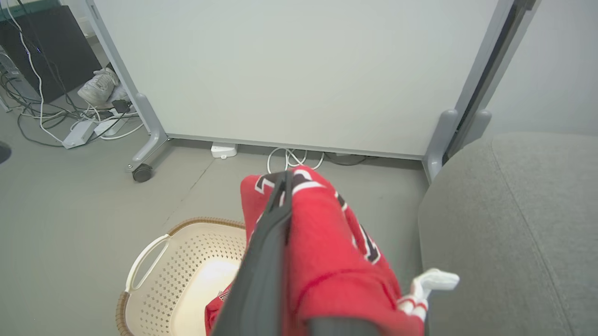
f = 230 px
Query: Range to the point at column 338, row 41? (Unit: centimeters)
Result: 52.5 cm or so.
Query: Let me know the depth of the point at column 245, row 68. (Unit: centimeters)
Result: Its depth is about 61.8 cm.
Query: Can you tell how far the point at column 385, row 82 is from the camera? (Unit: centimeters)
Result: It's about 56.5 cm away.
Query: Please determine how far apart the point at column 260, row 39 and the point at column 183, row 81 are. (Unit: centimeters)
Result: I'd say 29.5 cm.
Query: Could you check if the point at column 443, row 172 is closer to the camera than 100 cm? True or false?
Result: true
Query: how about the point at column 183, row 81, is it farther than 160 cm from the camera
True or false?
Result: false
